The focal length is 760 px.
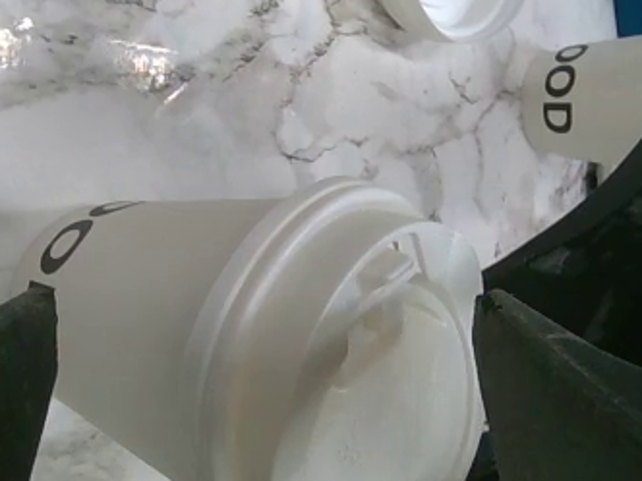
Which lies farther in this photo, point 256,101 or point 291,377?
point 256,101

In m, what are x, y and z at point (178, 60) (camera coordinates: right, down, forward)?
(-0.049, -0.063, 0.259)

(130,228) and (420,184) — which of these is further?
(420,184)

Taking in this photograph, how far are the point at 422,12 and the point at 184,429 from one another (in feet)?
0.71

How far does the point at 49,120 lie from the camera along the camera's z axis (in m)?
0.23

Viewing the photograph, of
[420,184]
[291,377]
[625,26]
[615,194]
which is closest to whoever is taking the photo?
[291,377]

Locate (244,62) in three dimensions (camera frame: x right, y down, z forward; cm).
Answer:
(-2.9, -6.7, 28.2)

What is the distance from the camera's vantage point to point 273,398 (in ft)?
0.45

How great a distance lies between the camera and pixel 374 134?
0.34 m

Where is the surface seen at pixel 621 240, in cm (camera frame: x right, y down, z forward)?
(9.3, 0.0, 23.7)

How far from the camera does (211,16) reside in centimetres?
26.8

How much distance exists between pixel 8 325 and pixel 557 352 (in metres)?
0.09

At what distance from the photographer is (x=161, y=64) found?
254mm

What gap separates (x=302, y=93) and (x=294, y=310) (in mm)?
182

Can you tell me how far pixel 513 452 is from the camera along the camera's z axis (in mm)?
126

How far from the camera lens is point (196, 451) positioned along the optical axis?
145 millimetres

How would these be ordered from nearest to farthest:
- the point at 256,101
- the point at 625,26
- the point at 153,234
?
1. the point at 153,234
2. the point at 256,101
3. the point at 625,26

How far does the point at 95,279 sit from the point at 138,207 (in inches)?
1.25

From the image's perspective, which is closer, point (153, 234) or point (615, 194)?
point (153, 234)

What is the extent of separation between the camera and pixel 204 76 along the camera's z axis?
0.27 m

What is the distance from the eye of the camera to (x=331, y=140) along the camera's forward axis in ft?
1.06

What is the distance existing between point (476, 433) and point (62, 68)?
0.16 meters

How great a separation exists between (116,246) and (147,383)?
0.04 meters
